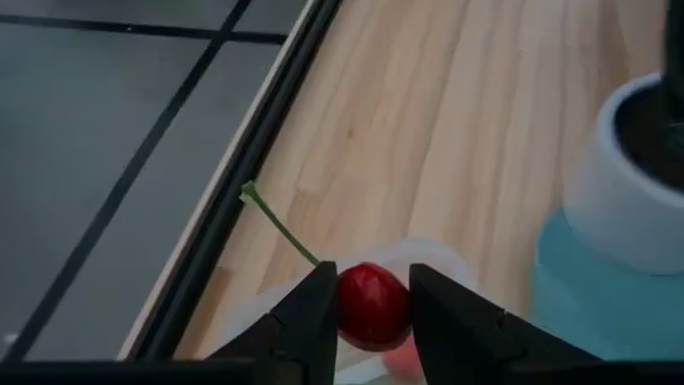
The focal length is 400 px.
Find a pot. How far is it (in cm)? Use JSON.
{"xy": [659, 228], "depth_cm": 20.2}
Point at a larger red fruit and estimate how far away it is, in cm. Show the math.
Position in the image: (375, 304)
Edges: (371, 262), (377, 351)
Apparent size = √((377 - 371)² + (351 - 262)²) = 89 px
Physical size ≈ 2.3 cm
Depth = focal length · physical size / apparent size = 400 · 2.3 / 89 = 10.3 cm
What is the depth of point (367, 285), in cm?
10.2
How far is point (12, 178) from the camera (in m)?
1.598
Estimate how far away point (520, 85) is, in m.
0.332
